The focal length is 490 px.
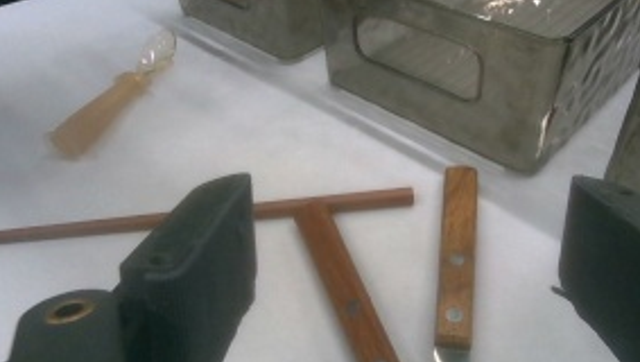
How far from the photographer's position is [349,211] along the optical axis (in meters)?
0.240

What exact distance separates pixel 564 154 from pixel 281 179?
0.151m

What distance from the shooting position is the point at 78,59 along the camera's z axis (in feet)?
1.267

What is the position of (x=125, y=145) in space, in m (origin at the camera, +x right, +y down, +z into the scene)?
(-0.114, -0.021, 0.300)

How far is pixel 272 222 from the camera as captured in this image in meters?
0.240

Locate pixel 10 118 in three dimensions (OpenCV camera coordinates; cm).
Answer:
(-20.0, -4.1, 33.5)

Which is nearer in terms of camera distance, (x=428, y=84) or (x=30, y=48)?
(x=428, y=84)

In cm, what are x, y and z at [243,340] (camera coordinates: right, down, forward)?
(-2.9, 6.2, 19.6)

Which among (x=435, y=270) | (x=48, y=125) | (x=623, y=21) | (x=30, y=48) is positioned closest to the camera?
(x=435, y=270)

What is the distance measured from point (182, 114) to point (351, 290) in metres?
0.180

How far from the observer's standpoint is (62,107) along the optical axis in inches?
13.32

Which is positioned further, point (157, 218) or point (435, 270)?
point (157, 218)

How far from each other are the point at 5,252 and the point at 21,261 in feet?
0.040

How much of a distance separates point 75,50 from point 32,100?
0.223 feet

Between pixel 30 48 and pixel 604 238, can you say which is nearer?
pixel 604 238

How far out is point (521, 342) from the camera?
0.179 meters

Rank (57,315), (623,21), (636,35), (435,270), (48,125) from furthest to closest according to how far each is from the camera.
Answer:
(48,125)
(636,35)
(623,21)
(435,270)
(57,315)

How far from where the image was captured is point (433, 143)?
0.269 m

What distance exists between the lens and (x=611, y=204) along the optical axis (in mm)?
82

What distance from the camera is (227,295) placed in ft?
0.279

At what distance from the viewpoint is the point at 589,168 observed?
24.1 centimetres

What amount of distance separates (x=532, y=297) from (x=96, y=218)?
0.687 feet

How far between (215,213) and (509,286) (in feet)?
0.504
